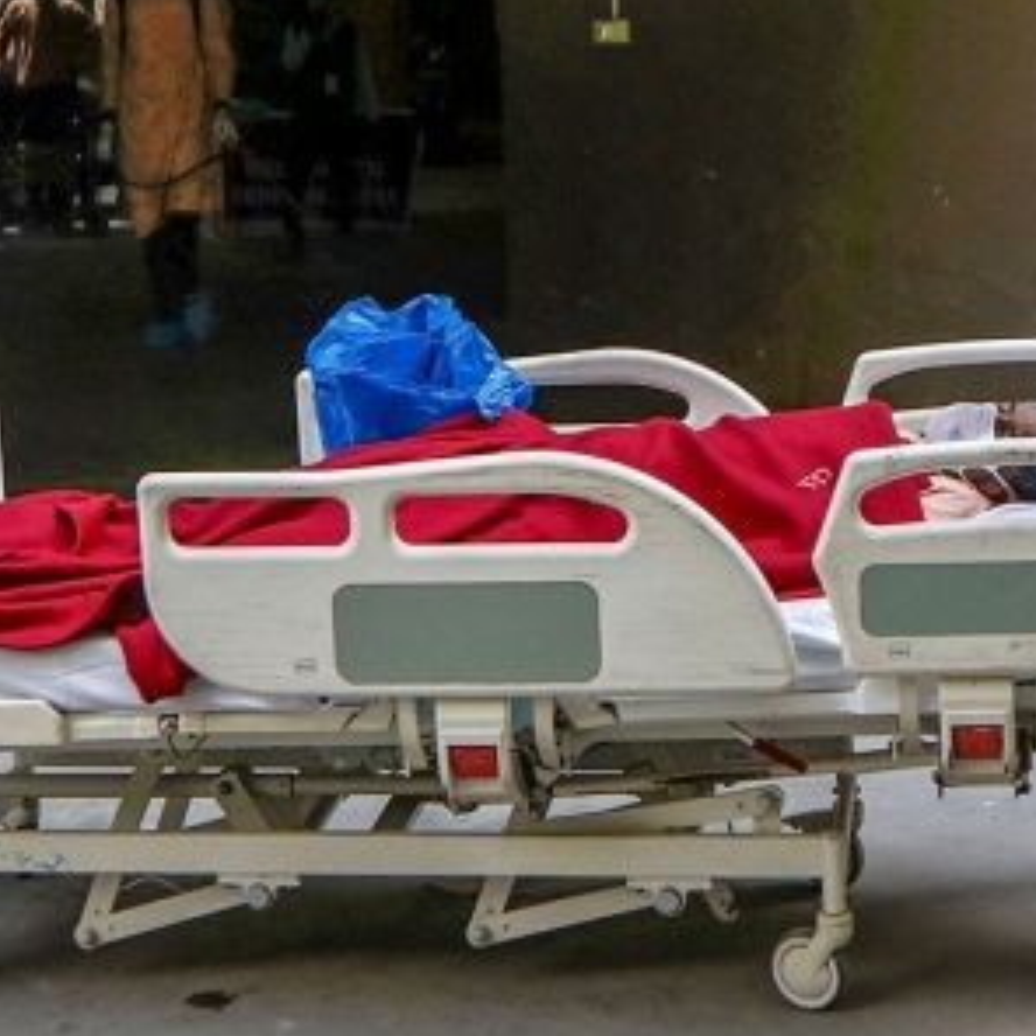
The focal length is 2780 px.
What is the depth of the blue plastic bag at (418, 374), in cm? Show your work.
Edge pixels: (317, 435), (534, 386)
Physical size ≈ 37.8 cm
Size in the image = √((534 - 317)² + (435 - 386)²) = 222 px
Distance = focal length · physical size / size in the image = 2780 · 37.8 / 222 = 473.4 cm
